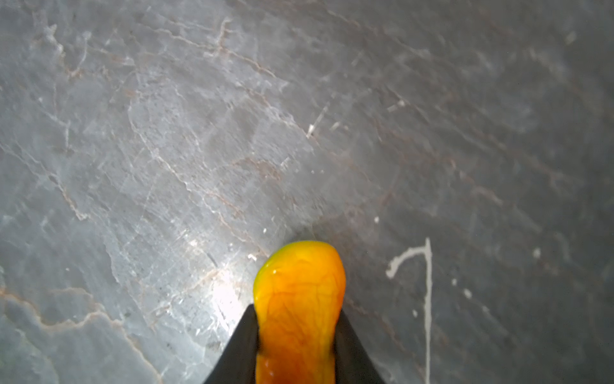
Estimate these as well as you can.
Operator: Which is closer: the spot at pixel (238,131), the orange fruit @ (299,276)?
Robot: the orange fruit @ (299,276)
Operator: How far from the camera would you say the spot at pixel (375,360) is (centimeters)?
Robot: 10.0 centimeters
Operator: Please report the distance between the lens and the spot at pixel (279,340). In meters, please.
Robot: 0.071 meters
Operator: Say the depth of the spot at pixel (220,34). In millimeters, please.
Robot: 117 millimeters
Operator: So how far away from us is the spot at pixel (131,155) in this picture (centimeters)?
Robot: 12.0 centimeters
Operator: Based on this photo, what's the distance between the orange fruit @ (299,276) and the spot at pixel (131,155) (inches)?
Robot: 4.5 inches
